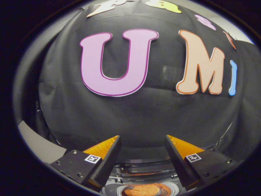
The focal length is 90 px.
i need the depth for the surface at [180, 118]
[A] 33.1 cm [B] 58.6 cm [C] 103.7 cm
Answer:
A
distance the surface at [180, 118] and the surface at [76, 97]
[A] 28.4 cm [B] 44.6 cm
Answer:
B
Need depth of the surface at [169, 122] from the camera.
[A] 33.7 cm [B] 65.5 cm
Answer:
A
Please compute the straight-line distance between the surface at [104, 65] and the surface at [154, 105].
[A] 24.0 cm [B] 39.6 cm [C] 14.5 cm
Answer:
A
Find the distance between the surface at [104, 65] and the camera.
[A] 48.6 cm [B] 27.3 cm [C] 15.4 cm [D] 86.3 cm
Answer:
B
